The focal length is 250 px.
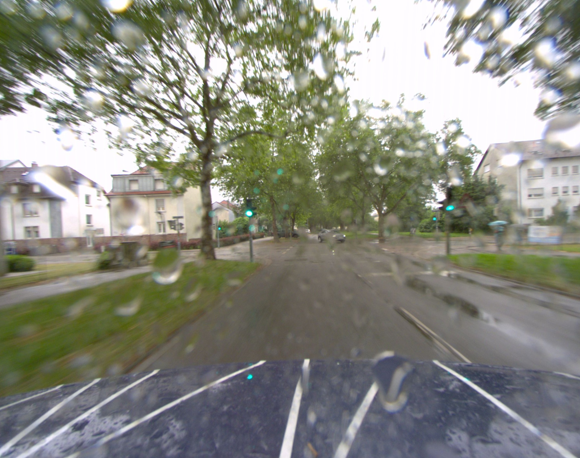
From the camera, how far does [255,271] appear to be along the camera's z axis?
10327 millimetres

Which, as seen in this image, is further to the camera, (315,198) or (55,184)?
(315,198)

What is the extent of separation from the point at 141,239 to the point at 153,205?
15.6 ft

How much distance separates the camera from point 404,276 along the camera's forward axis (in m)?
8.21

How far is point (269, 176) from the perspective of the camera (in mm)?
29227

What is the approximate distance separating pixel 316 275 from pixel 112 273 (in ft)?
35.4

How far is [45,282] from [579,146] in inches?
2278

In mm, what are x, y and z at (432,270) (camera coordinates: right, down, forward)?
(5544, 1601, 9284)

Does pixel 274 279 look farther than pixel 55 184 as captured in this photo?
No

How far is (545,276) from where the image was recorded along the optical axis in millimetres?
6474

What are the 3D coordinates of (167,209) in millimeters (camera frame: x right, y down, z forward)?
(-15965, -2566, 34464)

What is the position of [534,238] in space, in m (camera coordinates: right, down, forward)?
(15.33, 0.62, 14.60)

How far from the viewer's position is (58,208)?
3528cm

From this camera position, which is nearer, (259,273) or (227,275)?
(227,275)

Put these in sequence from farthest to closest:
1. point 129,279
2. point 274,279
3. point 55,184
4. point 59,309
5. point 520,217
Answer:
point 55,184
point 520,217
point 129,279
point 274,279
point 59,309

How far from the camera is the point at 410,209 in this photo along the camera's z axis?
2438 inches

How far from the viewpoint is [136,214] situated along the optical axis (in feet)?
114

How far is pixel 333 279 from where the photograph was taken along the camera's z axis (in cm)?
853

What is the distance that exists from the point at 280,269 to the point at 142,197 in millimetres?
30441

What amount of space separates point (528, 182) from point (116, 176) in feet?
184

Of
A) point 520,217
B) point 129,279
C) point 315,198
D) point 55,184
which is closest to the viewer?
point 129,279

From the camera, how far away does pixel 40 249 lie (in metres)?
32.7

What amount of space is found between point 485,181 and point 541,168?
6.72 metres
